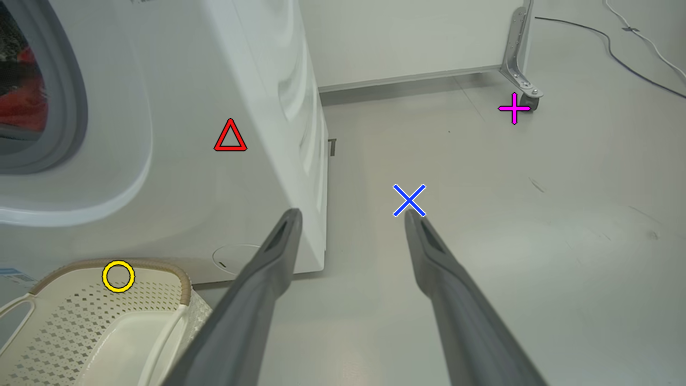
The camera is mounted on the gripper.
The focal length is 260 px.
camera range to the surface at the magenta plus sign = 724 millimeters
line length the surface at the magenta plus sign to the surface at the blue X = 461 millimeters
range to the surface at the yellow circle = 373 millimeters
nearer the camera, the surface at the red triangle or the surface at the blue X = the surface at the red triangle
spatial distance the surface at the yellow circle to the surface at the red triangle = 319 millimeters
